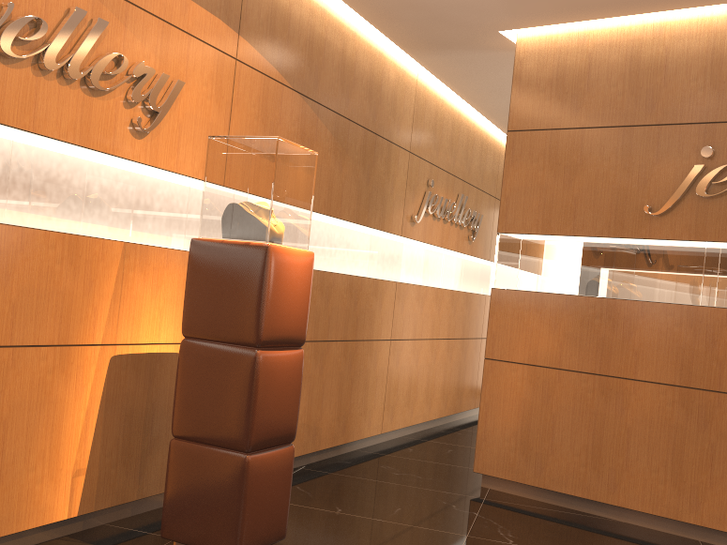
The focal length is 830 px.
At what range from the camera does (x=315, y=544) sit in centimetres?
426

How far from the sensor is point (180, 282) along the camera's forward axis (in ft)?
14.9

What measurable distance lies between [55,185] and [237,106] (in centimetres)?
151

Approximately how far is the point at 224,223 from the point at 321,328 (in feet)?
7.43

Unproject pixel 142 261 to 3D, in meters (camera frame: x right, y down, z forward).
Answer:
(-1.14, -0.06, 4.22)

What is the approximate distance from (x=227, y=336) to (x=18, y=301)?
937mm

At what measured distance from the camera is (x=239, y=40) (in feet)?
15.9

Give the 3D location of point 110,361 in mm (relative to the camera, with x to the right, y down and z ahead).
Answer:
(-1254, 441, 4058)

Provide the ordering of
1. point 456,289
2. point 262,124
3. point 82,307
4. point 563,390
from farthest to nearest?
point 456,289 > point 563,390 > point 262,124 > point 82,307

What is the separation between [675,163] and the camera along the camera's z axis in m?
5.44

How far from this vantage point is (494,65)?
275 inches

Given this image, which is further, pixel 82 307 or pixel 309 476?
pixel 309 476

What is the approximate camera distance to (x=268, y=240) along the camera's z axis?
3.86 m

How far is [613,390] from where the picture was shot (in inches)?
219

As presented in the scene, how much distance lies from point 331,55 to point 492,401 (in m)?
2.72

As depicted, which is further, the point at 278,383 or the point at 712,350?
the point at 712,350

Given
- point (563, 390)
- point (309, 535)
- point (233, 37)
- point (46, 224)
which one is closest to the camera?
point (46, 224)

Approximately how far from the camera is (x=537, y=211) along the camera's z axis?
5.95m

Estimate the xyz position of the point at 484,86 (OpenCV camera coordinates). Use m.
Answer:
(1.10, -1.70, 7.70)

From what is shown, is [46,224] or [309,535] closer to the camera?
[46,224]

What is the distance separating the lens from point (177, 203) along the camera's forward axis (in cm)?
446

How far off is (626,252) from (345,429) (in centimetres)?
255

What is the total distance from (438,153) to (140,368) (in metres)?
4.52
